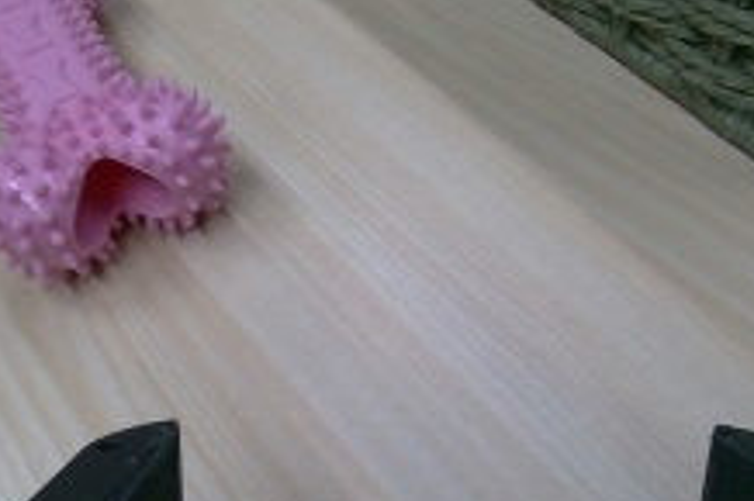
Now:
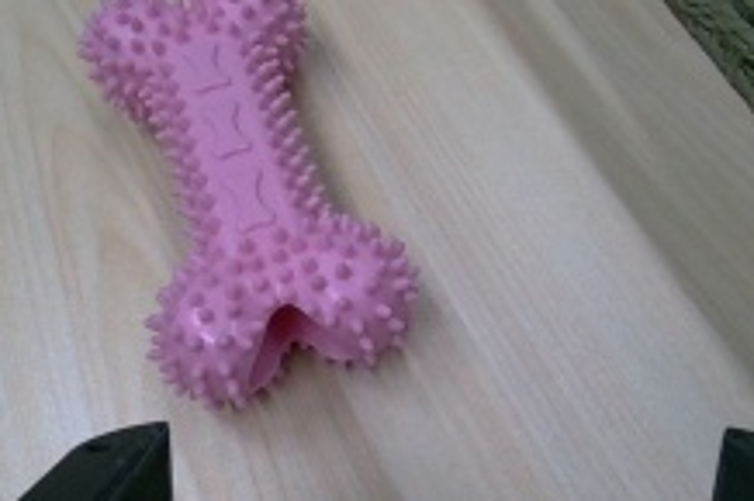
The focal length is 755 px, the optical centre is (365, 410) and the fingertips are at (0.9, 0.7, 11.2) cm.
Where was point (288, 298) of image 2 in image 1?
[101, 150]
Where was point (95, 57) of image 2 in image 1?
out of view
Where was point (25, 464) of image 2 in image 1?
out of view
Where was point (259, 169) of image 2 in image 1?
[61, 55]
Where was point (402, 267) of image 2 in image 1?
[204, 111]
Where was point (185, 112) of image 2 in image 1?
out of view
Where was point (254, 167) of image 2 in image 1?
[56, 55]
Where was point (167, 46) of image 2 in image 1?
out of view
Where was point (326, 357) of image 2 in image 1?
[155, 221]
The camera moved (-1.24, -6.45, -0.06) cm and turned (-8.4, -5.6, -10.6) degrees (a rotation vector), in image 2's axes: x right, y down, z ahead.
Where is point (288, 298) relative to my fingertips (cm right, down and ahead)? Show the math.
In image 1: (101, 150)
Lens distortion: small
Without the rotation = (101, 150) rotated by (8.4, 5.6, 10.6) degrees = (230, -12)
Shift in y = -12 - 298 = -310 px
Pixels from centre = -12 - 410 = -422 px
Depth = (focal length * move down - pixels from centre * move ahead) / shift = (755 * (-6.45) - (-422) * (-0.06)) / (-310) = (-4869.75 - 25.32) / (-310) = -4895.07 / (-310) = 15.8 cm
Right of the camera = (x - centre x) * depth / focal length = (288 - 365) * 15.8 / 755 = -1.6 cm
Down from the camera = (y - centre y) * depth / focal length = (298 - 410) * 15.8 / 755 = -2.3 cm
Offset = (right, down, depth) - fingertips = (-1.6, -2.3, 15.8) - (0.9, 0.7, 11.2) = (-2.5, -3.0, 4.6) cm
Between the fingers? no
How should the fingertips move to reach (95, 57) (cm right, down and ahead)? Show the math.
In image 1: out of view, so can't triangulate
Depth ~ 18.9 cm
Right of the camera = (x - centre x) * depth / focal length = (95 - 365) * 18.9 / 755 = -6.8 cm
Down from the camera = (y - centre y) * depth / focal length = (57 - 410) * 18.9 / 755 = -8.8 cm
Offset = (right, down, depth) - fingertips = (-6.8, -8.8, 18.9) - (0.9, 0.7, 11.2) = (-7.7, -9.5, 7.7) cm
Between the fingers? no
